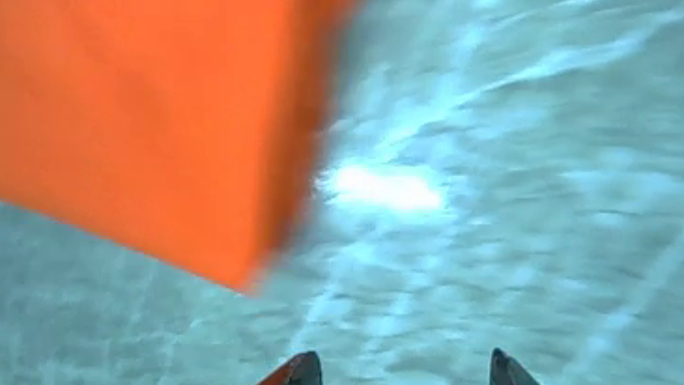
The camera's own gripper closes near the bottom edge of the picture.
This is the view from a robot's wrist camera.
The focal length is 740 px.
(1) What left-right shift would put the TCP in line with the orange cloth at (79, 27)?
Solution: Left: 12.6 cm.
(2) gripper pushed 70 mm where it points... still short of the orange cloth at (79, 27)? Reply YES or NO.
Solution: YES.
